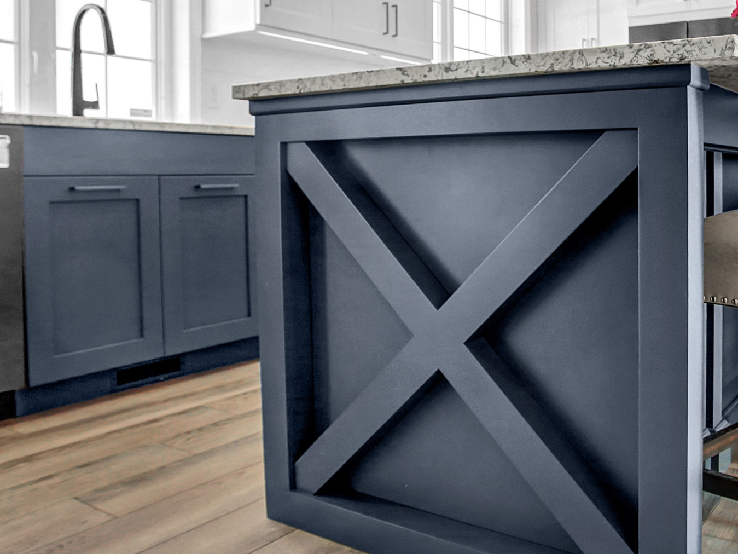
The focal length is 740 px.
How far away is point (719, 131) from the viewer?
1.17 m

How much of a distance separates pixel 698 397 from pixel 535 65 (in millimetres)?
521

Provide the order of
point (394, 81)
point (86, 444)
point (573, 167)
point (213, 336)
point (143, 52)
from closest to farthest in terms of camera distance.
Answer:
point (573, 167) → point (394, 81) → point (86, 444) → point (213, 336) → point (143, 52)

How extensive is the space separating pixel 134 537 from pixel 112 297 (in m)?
1.13

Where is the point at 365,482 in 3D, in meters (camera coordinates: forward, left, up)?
(1.45, 0.00, -0.39)

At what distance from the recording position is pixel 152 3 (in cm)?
349

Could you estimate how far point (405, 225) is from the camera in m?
1.32

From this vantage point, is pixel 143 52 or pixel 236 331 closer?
pixel 236 331

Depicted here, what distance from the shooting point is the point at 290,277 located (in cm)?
144

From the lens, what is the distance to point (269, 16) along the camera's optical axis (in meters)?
3.38

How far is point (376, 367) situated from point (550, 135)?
0.55m

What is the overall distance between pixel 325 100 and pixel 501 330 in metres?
0.53

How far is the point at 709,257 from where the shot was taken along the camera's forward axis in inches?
43.5

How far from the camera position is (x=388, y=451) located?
4.58ft

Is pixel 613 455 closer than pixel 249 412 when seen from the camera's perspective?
Yes

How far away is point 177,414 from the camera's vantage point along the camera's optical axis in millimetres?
2342

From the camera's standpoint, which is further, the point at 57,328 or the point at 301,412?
the point at 57,328

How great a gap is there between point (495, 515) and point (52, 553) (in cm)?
82

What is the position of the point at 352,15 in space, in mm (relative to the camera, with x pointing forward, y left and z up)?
(3795, 78, 1341)

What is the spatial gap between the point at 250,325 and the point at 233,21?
4.68 feet

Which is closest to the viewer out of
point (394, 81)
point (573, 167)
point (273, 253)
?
point (573, 167)

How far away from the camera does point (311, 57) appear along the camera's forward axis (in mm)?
3979

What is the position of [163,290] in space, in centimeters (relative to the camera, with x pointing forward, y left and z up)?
(264, 67, -4)
